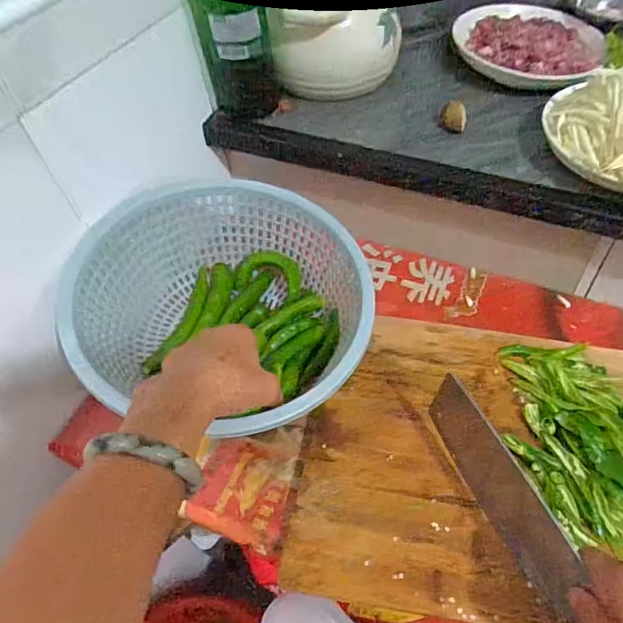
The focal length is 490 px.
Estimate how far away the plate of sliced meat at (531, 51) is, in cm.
60.2
